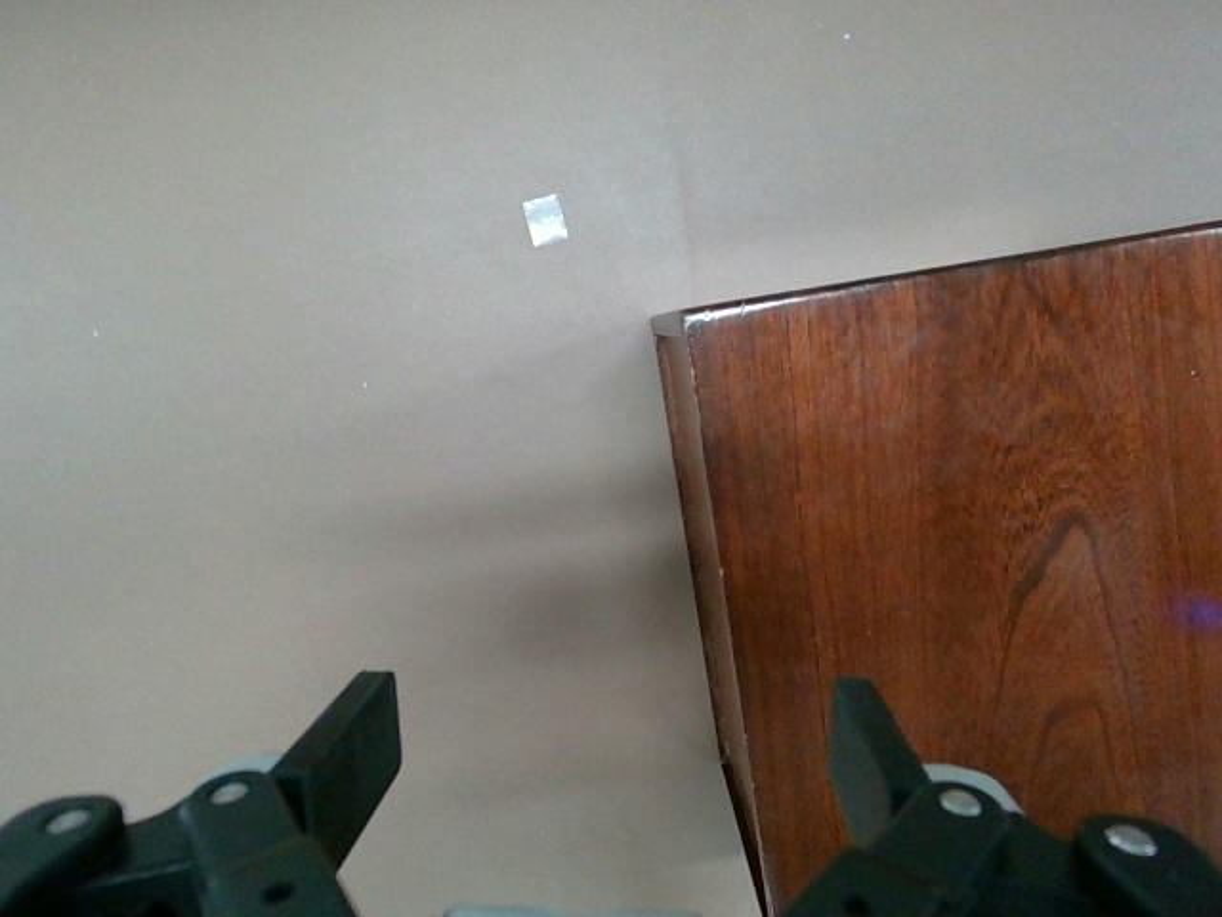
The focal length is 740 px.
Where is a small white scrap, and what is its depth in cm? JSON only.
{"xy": [545, 218], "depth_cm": 48.9}
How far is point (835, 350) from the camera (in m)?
0.302
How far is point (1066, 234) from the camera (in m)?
0.502
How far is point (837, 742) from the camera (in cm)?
14.1
